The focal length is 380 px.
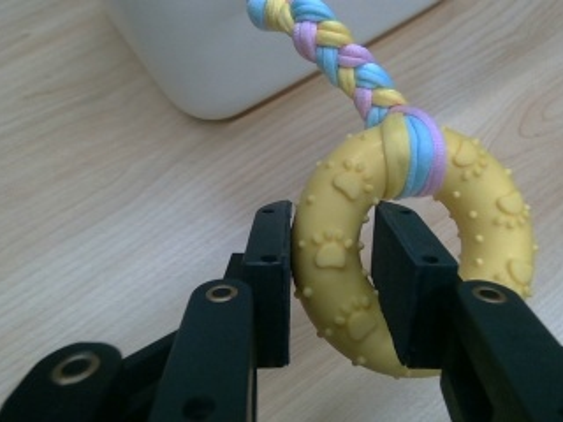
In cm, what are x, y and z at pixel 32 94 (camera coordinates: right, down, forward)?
(-17.2, -8.1, 26.8)

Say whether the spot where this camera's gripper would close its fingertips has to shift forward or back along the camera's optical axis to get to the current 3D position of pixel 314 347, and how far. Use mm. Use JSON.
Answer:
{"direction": "forward", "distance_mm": 82}

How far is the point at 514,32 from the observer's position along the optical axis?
10.68 inches

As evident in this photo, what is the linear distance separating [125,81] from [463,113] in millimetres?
231

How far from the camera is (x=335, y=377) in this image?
0.616 feet

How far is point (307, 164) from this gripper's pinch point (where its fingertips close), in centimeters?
12.9

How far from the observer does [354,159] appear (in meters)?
0.087

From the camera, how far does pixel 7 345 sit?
0.663 feet

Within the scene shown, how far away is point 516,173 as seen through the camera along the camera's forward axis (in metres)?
0.227

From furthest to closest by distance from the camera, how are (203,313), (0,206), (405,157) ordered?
(0,206) → (405,157) → (203,313)

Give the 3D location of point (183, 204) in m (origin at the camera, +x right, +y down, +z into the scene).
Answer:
(-0.058, -0.004, 0.229)

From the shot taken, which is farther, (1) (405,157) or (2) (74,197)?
(2) (74,197)

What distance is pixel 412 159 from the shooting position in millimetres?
85

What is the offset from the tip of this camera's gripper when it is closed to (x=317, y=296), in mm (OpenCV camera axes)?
(-6, 13, -25)

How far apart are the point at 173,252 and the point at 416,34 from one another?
22.8 centimetres

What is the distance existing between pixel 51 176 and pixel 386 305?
0.757 feet

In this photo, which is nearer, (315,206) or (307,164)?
(315,206)

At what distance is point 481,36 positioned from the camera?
27.1cm

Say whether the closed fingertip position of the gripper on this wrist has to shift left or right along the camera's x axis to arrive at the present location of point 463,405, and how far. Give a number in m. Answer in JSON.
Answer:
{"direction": "right", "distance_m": 0.018}

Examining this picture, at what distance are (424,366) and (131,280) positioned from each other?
176 mm

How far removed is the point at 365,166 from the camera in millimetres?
87

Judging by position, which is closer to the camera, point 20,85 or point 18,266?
point 18,266

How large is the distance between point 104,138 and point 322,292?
21.6cm

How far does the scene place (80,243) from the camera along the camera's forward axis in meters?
0.223

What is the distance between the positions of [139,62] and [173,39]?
4.37 inches

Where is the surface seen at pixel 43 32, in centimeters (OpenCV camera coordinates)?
(-17.9, -13.5, 29.1)

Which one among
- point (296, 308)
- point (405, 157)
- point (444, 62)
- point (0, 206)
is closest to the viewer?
point (405, 157)
